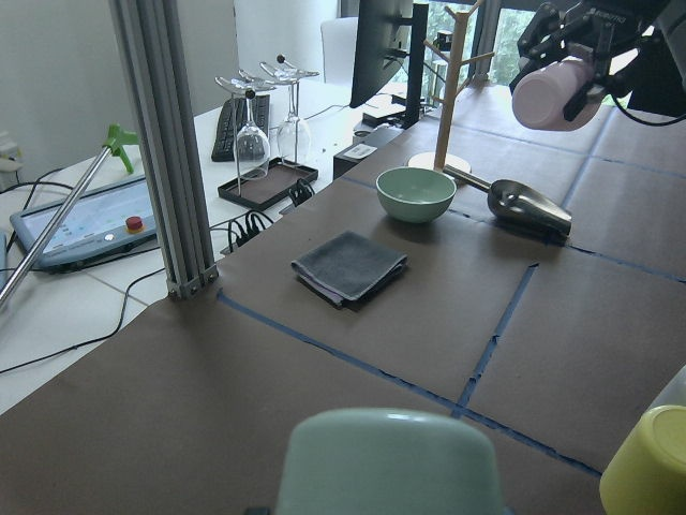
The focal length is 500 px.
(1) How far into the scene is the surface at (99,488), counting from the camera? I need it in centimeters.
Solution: 45
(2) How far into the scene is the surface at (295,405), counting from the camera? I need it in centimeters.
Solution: 53
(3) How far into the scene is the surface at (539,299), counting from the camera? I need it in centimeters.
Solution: 69
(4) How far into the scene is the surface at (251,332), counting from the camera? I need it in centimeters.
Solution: 62
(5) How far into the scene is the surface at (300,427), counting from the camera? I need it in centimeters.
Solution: 15
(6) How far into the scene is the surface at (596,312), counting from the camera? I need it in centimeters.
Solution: 67
